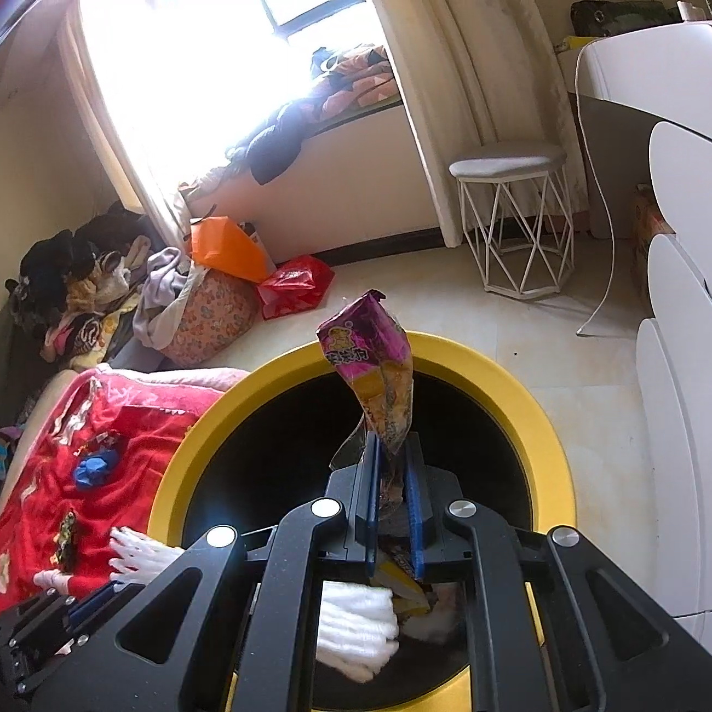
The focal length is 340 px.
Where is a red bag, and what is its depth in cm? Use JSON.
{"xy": [300, 282], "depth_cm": 141.7}
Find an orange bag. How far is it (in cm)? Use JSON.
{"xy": [221, 246], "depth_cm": 130.9}
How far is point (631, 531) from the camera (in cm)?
45.0
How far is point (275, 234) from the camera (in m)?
1.538
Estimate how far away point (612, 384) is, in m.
0.681
